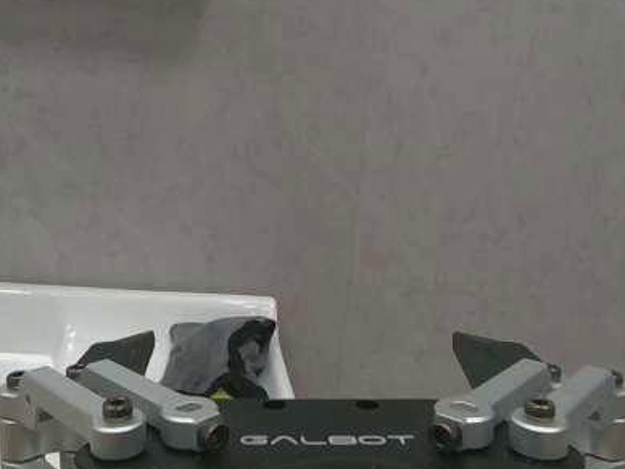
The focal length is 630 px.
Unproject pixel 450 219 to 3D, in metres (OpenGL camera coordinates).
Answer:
(0.149, 0.016, -0.692)

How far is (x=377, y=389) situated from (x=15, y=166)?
0.465 metres

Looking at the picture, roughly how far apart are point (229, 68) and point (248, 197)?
0.135m

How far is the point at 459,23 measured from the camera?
64.2 cm

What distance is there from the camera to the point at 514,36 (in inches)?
25.62

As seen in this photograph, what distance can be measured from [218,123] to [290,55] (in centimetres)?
10.1

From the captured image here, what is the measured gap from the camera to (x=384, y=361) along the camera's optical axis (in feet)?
2.392

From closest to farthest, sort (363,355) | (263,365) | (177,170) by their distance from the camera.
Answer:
1. (263,365)
2. (177,170)
3. (363,355)

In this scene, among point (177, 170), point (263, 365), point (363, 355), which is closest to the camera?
point (263, 365)

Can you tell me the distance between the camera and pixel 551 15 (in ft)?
2.134

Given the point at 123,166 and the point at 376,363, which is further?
the point at 376,363

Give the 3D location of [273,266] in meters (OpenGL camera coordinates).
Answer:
(-0.043, -0.034, -0.681)

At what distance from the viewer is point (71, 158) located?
615 millimetres

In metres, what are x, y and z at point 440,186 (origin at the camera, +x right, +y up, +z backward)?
(0.137, 0.053, -0.681)

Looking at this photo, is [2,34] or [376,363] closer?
[2,34]

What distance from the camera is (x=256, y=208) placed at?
66.3 centimetres

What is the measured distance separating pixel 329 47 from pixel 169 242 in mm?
262

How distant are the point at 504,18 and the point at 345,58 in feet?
0.559

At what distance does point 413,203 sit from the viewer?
2.244 feet

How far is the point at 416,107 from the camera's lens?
0.658 meters

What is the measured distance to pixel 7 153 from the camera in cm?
60.2

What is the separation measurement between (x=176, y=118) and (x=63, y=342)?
0.824 feet

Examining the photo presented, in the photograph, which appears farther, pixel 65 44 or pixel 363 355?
pixel 363 355
